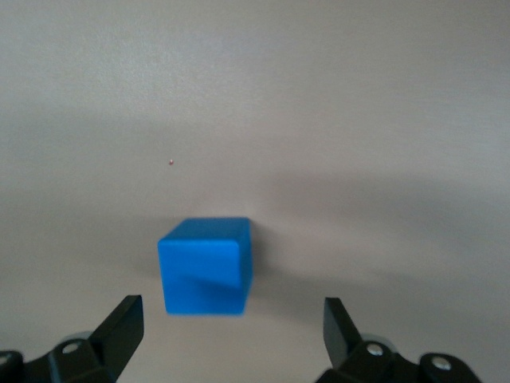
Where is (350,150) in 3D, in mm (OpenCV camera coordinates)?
(63, -29, 209)

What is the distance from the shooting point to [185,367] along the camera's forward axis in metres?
0.26

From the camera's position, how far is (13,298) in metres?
0.26

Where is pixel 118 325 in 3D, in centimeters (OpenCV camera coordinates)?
(-5.6, 5.3, 12.3)

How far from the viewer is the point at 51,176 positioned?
0.766ft

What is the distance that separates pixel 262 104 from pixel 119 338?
0.517ft

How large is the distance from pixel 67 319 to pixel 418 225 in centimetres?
29.0

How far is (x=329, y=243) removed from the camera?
22.4 centimetres

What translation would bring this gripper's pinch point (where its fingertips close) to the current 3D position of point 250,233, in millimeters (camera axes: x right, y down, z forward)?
(6, -30, 64)

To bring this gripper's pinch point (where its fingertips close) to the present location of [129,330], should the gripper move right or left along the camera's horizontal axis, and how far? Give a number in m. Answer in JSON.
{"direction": "left", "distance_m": 0.045}

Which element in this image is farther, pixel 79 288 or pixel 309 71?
pixel 79 288

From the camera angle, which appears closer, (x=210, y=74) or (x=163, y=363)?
(x=210, y=74)

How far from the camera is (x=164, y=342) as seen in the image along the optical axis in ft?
0.83

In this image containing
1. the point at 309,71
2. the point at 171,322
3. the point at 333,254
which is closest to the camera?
the point at 309,71

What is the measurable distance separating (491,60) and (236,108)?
0.16m

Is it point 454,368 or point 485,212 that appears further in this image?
point 485,212

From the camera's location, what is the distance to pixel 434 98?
0.648 ft

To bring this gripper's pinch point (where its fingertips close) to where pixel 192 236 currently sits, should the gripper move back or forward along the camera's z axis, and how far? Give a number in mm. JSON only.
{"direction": "forward", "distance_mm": 25}

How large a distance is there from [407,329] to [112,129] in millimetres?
264

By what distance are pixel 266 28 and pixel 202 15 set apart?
4.3 cm

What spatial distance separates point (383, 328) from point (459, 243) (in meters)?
0.08

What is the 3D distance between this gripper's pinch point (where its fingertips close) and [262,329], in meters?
0.09

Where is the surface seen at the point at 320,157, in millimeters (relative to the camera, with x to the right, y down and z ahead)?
(43, -24, 212)

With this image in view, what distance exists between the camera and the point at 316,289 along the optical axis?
23.1cm

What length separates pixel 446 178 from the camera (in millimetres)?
207

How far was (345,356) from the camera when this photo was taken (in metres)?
0.11

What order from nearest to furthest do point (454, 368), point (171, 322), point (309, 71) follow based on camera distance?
point (454, 368), point (309, 71), point (171, 322)
